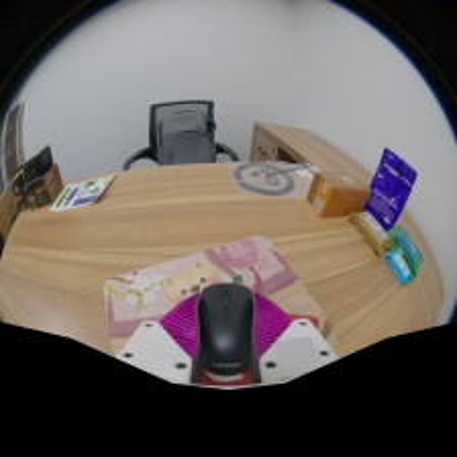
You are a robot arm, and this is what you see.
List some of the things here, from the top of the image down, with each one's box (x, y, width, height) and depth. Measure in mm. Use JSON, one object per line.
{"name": "black office chair", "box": [122, 100, 117, 69], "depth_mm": 878}
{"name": "gray backpack", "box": [157, 110, 59, 55], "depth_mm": 891}
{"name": "brown small box", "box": [308, 171, 63, 47], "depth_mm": 302}
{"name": "brown small box", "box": [349, 212, 43, 45], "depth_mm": 302}
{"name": "pink mouse pad", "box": [104, 237, 231, 116], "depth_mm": 188}

